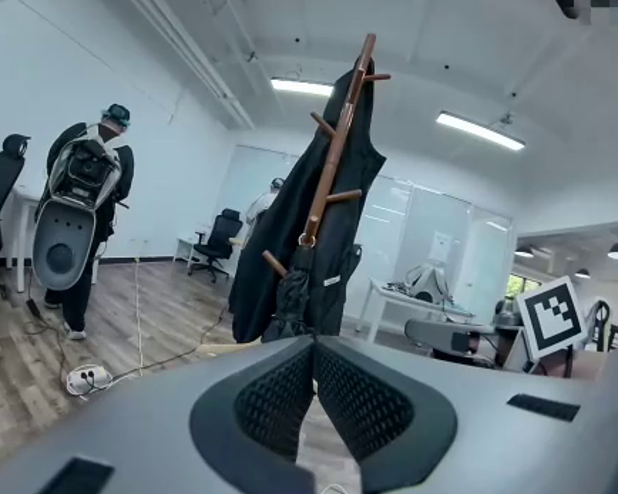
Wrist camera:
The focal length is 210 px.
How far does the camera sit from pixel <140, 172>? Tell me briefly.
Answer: The camera is 2.37 m from pixel <140, 172>.
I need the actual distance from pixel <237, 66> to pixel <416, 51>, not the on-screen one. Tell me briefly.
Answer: About 2.79 m.
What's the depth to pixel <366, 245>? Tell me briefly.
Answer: Looks like 3.54 m.
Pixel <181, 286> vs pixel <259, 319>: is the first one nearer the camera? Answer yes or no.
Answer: no
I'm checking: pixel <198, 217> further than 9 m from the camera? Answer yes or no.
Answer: no
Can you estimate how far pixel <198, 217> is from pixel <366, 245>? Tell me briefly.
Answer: approx 3.17 m
